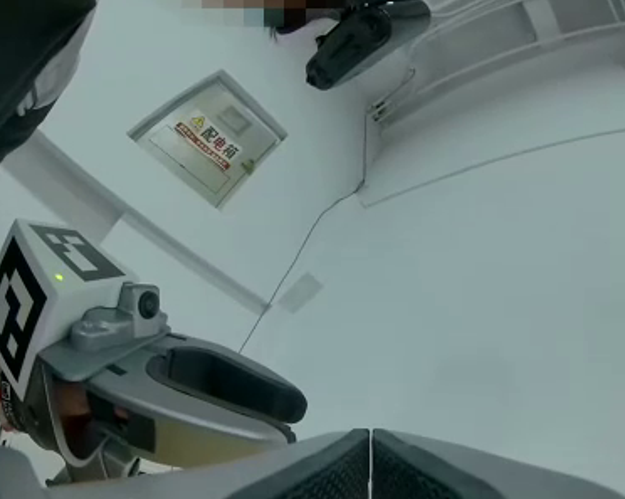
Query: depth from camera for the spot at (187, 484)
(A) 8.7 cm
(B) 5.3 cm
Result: B
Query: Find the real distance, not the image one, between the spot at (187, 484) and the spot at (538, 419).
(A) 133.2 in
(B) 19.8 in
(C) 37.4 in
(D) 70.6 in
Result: B
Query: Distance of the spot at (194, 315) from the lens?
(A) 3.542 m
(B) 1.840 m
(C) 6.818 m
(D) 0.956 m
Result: D
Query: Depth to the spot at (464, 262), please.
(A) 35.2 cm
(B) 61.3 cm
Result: B
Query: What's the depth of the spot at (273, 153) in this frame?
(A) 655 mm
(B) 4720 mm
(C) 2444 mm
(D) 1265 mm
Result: D
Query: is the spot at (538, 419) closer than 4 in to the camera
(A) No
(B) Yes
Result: A
